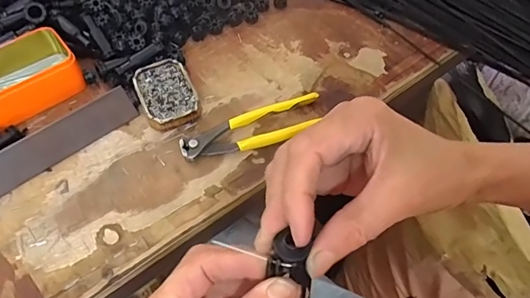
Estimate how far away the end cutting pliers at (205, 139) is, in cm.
46.0
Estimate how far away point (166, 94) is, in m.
0.475
